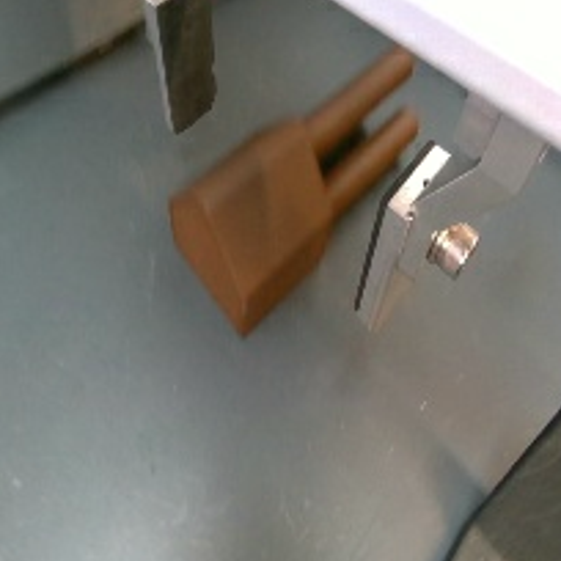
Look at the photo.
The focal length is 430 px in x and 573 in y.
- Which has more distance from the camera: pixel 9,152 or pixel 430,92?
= pixel 430,92
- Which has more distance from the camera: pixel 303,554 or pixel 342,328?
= pixel 342,328
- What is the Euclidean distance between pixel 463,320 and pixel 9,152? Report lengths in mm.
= 187
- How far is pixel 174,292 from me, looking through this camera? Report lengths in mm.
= 152
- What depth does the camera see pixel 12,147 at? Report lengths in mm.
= 173
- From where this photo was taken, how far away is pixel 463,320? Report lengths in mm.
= 159
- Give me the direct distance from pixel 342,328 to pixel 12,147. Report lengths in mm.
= 147
